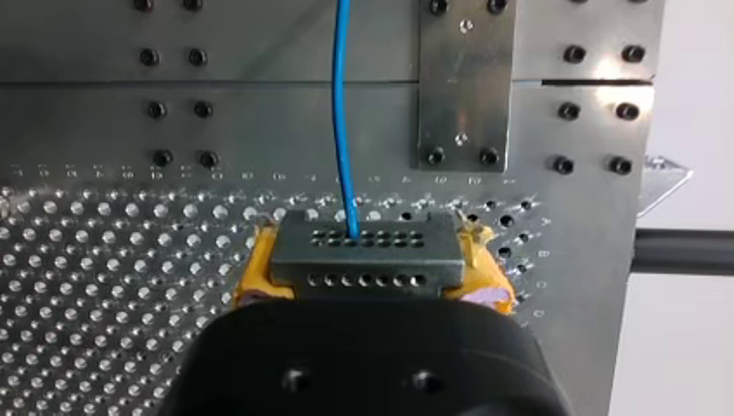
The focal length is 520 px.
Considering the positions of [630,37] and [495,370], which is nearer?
[495,370]

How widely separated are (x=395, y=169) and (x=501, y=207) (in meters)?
0.067

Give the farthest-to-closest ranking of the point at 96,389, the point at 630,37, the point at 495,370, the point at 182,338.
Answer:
the point at 96,389 > the point at 182,338 > the point at 630,37 > the point at 495,370

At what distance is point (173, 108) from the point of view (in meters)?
0.321

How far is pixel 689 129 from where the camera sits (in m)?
0.324

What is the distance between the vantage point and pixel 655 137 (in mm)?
328

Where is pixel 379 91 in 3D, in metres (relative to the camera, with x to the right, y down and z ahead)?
(0.009, -0.072, 0.301)

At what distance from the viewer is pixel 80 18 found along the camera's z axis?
0.313 metres

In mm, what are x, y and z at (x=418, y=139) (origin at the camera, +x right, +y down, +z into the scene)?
(31, -45, 306)

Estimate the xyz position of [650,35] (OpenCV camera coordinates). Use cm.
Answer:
(15.0, -9.4, 27.4)

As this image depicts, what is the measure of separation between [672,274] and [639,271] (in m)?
0.023

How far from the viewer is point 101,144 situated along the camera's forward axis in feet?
1.099

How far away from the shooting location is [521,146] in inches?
11.75

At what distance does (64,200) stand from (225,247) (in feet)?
0.375

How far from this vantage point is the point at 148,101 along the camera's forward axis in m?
0.322

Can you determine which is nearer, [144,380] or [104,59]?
[104,59]

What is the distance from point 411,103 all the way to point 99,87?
0.638 feet

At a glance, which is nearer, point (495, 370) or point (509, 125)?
point (495, 370)

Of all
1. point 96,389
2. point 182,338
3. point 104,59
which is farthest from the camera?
point 96,389

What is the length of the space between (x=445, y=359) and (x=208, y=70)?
0.278 meters

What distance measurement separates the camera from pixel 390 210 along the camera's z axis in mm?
321

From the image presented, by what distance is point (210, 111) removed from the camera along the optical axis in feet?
1.038

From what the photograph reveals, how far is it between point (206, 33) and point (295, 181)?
100 mm
